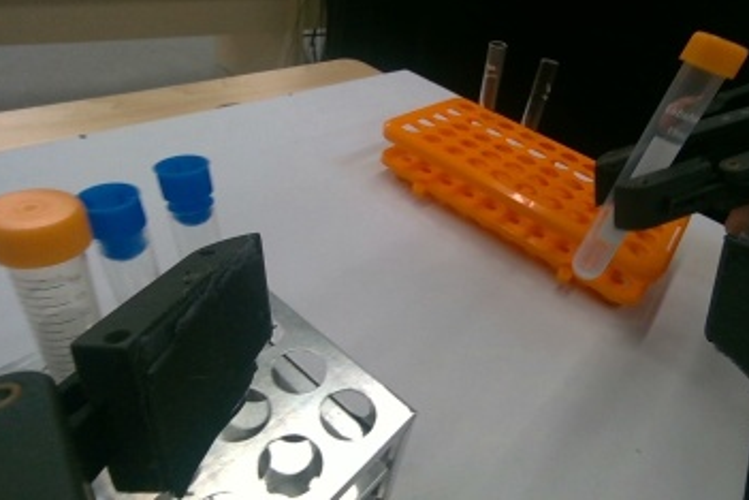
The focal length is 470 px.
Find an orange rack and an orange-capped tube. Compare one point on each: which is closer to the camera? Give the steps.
Orange rack: pixel (474, 163), depth ≈ 37.1 cm
Orange-capped tube: pixel (39, 227), depth ≈ 10.9 cm
Depths: 10.9 < 37.1
Answer: orange-capped tube
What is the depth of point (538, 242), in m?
0.348
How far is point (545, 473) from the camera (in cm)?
23.0
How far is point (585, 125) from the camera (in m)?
1.100
